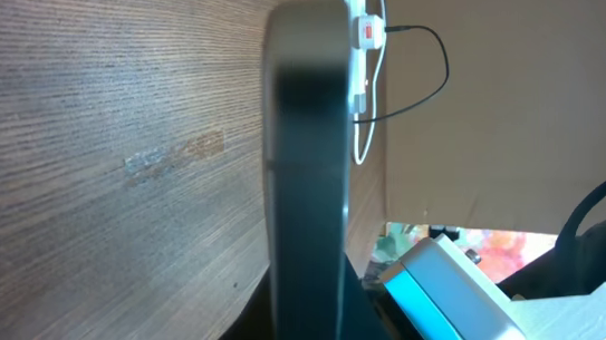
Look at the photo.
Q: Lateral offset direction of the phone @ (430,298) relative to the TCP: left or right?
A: right
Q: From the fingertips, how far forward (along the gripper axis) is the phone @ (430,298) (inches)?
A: 0.3
